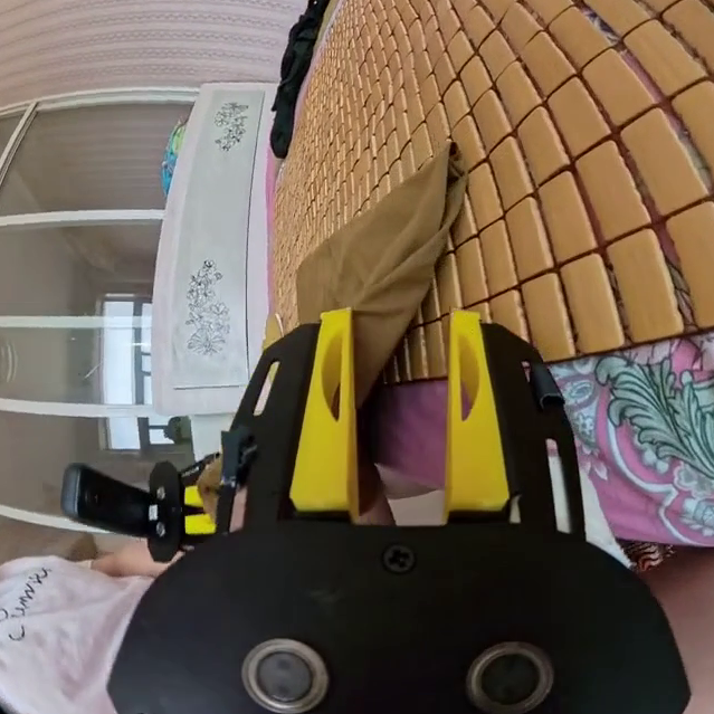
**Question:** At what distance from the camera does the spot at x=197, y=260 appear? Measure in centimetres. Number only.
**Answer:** 148.1

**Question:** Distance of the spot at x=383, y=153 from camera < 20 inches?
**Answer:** Yes.

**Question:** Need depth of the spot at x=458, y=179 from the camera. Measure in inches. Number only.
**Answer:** 7.9

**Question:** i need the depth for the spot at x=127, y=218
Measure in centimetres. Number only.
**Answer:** 150.0

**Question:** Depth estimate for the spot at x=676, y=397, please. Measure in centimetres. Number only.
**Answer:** 8.6

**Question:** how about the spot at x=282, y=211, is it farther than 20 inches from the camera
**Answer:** Yes.

